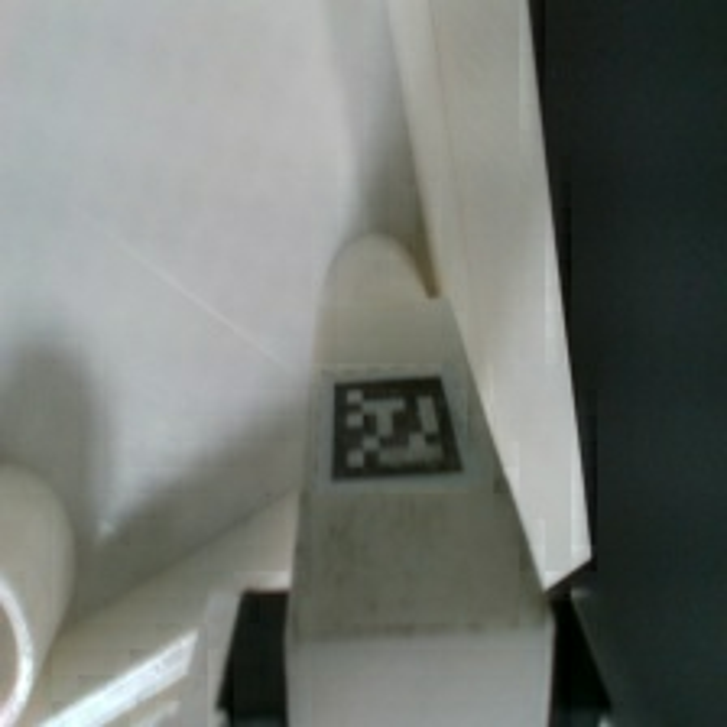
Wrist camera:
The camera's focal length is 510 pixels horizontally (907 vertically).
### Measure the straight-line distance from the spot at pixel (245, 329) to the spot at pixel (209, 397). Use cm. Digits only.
1.6

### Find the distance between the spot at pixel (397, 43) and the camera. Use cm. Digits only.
13.7

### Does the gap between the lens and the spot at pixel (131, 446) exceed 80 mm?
yes

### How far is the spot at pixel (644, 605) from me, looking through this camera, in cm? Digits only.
18.0

